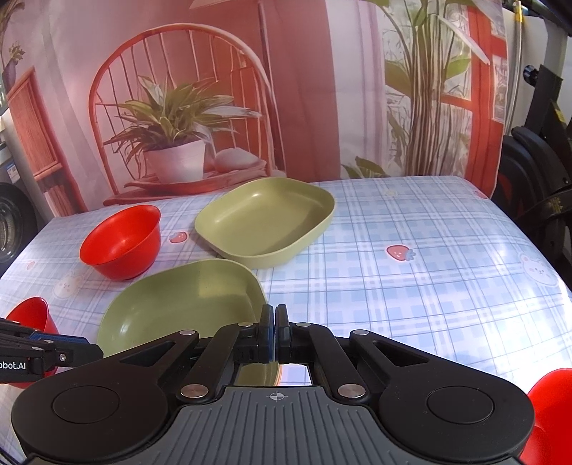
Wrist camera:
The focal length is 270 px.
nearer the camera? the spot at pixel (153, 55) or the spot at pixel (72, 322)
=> the spot at pixel (72, 322)
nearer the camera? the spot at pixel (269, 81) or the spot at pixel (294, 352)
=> the spot at pixel (294, 352)
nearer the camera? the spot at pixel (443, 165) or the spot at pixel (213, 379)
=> the spot at pixel (213, 379)
